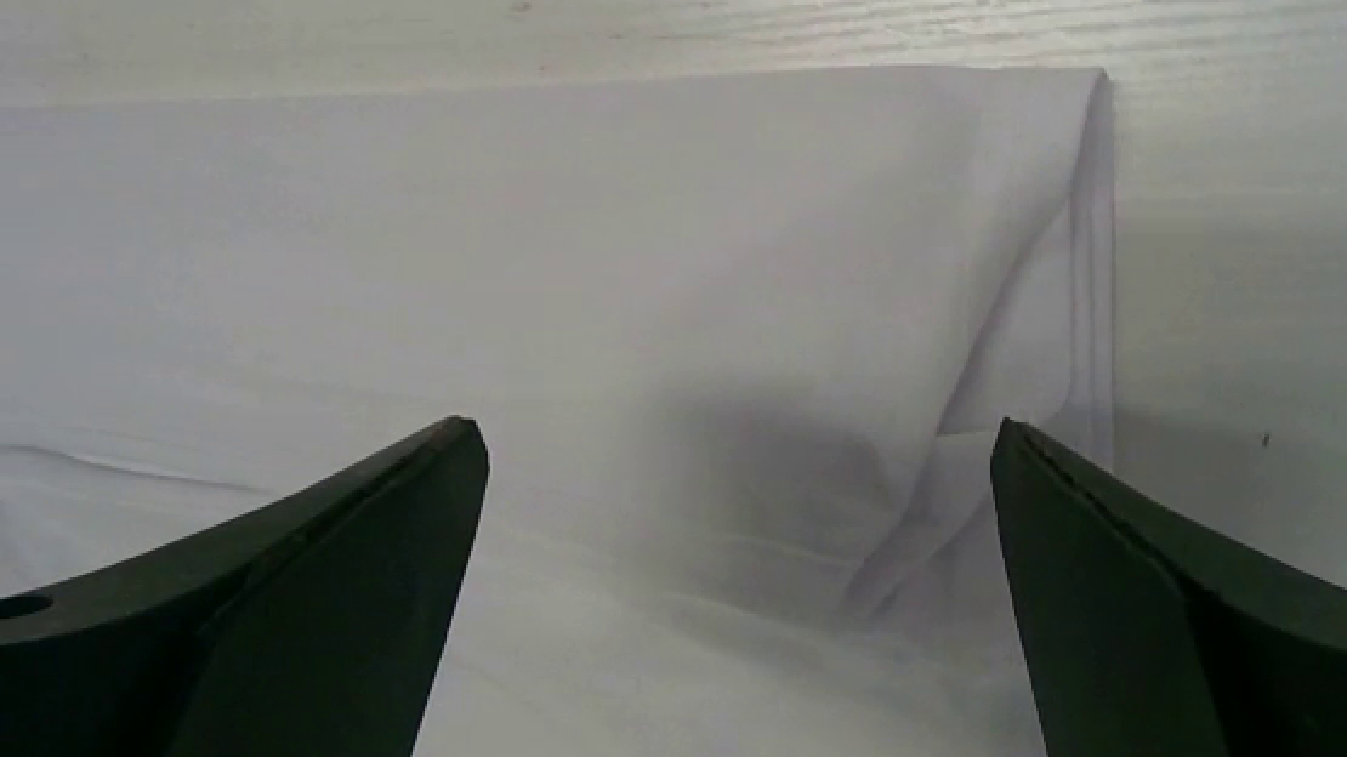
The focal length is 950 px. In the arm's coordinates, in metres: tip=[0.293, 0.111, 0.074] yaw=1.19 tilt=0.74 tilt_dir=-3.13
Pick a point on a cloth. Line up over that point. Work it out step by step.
Cloth: at (741, 319)
Spot straight below the gripper: (846, 356)
Gap right in the image ≈ -0.024 m
Gap up in the image ≈ 0.006 m
Image right, in the arm's axes = (cos(yaw), sin(yaw)) = (cos(1.19), sin(1.19)) = (0.372, 0.928)
Image up, in the arm's axes = (-sin(yaw), cos(yaw)) = (-0.928, 0.372)
Move = gap right * image right + gap up * image up = -0.024 * (0.372, 0.928) + 0.006 * (-0.928, 0.372) = (-0.014, -0.020) m
Target = tip + move = (0.293, 0.111) + (-0.014, -0.020) = (0.279, 0.091) m
Length of the move = sqrt((-0.014)^2 + (-0.020)^2) = 0.024 m
Lined up already (within 0.02 m)? 0.024 >= 0.02, so no
